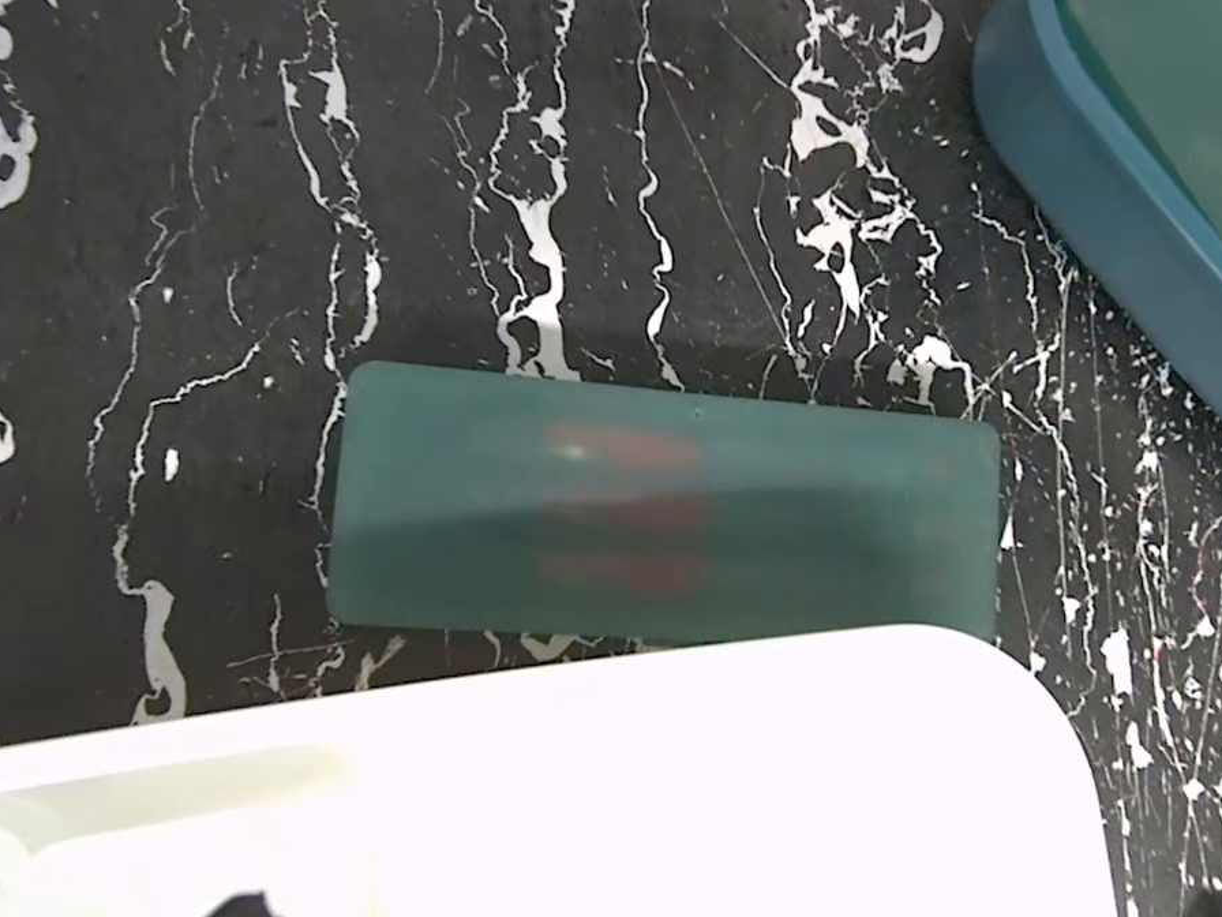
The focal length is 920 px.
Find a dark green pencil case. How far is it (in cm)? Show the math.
Location: (662, 515)
Opposite edges: (330, 491), (999, 535)
Apparent size = √((999 − 330)² + (535 − 491)²) = 670 px
Physical size ≈ 19.6 cm
Distance = focal length × physical size ÷ apparent size = 920 × 19.6 ÷ 670 = 26.9 cm
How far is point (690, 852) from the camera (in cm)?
26.6
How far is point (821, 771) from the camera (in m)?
0.275
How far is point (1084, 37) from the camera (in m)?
0.288
